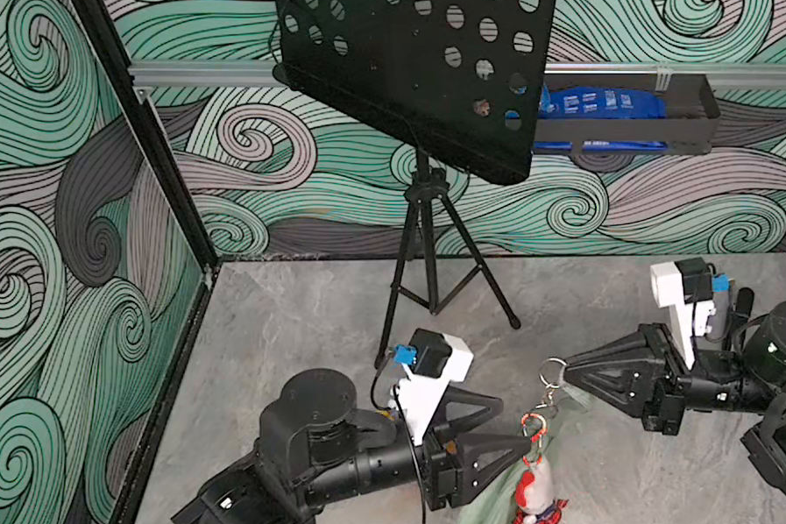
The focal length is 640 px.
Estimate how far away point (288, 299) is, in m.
1.178
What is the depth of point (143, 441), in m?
1.040
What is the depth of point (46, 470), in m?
0.820
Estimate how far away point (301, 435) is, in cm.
45.9
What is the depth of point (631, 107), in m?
0.926
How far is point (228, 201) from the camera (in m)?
1.177
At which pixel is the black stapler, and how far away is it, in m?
(740, 311), 1.103 m
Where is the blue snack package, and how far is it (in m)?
(574, 102), 0.938 m
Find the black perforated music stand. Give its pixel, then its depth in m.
(428, 13), 0.682 m
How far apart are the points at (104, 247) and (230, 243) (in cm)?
31.6
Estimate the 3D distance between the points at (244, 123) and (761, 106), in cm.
84.7
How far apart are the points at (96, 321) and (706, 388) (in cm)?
84.1
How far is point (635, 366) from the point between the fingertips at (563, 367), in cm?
6.7
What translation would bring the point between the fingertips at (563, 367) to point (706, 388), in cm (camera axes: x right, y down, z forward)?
12.1, 1.5, -3.6
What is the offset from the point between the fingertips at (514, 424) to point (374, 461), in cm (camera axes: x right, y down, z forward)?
-12.1, 1.8, -7.2
